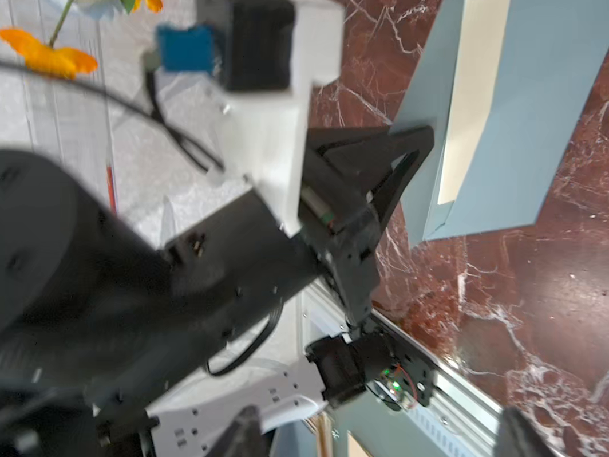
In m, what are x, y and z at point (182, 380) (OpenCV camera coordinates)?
(-0.052, 0.063, 0.193)

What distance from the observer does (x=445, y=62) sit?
19.2 cm

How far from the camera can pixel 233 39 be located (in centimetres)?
12.9

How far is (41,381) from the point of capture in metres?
0.133

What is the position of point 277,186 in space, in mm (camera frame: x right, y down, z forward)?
(-10, -17, 172)

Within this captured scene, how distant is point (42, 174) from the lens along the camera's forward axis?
0.129 m

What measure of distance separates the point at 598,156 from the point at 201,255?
1.053 feet

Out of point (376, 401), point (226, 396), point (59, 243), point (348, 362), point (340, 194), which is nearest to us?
point (59, 243)

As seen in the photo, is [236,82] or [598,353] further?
[598,353]

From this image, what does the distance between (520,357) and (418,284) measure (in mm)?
163

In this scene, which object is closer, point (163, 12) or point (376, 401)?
point (163, 12)

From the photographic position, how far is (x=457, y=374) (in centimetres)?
49.2

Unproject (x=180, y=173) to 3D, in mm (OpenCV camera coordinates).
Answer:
(-206, -91, 719)

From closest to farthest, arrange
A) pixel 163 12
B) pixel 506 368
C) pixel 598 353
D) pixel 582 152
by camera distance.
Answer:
pixel 582 152, pixel 598 353, pixel 506 368, pixel 163 12

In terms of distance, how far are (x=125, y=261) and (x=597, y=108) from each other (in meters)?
0.351

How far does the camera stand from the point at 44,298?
11.5 cm

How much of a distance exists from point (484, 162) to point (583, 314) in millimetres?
202

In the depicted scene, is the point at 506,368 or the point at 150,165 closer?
the point at 506,368

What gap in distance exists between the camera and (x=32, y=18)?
1.855ft

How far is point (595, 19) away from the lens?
0.204 metres

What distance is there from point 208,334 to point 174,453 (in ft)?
0.989

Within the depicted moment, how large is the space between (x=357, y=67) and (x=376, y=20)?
7.2cm

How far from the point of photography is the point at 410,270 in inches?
21.26
